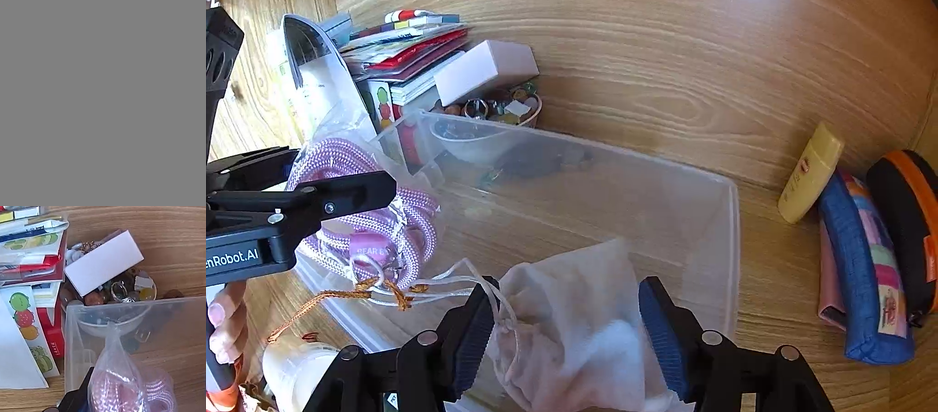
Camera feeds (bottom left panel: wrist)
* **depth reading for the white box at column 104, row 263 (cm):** 19.9
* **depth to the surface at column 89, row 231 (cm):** 24.9
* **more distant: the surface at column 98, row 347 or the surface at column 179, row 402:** surface at column 98, row 347
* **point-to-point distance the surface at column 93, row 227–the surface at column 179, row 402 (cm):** 21.7
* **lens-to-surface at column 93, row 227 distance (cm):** 24.6
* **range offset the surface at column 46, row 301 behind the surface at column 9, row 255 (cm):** 3.8
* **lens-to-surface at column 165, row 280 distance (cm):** 30.4
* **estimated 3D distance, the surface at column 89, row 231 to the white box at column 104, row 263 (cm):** 7.4
